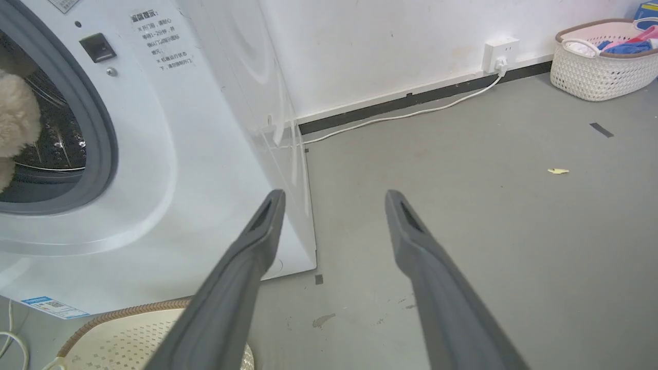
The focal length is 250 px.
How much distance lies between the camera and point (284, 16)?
26.17 inches

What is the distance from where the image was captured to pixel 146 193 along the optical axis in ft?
1.128

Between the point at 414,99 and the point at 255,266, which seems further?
the point at 414,99

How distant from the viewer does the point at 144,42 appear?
20.7 cm

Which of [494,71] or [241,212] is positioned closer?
[241,212]

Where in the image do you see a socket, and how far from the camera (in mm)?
(501, 52), 765 mm

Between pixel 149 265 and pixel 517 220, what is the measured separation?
28.47 inches

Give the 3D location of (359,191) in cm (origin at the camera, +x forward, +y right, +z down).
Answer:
(67.8, 8.6, 2.4)

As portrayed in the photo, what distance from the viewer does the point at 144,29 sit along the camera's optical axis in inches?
7.88

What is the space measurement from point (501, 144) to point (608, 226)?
29.4 centimetres

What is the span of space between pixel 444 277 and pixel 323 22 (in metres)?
0.772

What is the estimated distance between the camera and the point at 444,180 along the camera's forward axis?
0.638m

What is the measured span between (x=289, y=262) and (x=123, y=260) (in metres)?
0.278

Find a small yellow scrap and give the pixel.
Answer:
(558, 171)

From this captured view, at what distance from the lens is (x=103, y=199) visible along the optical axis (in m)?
0.342

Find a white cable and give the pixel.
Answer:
(397, 117)

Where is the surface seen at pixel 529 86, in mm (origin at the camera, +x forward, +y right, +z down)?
(824, 684, -325)

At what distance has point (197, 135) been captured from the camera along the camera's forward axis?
271 mm

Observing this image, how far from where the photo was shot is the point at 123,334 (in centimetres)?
42.2

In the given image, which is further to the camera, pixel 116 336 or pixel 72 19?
pixel 116 336
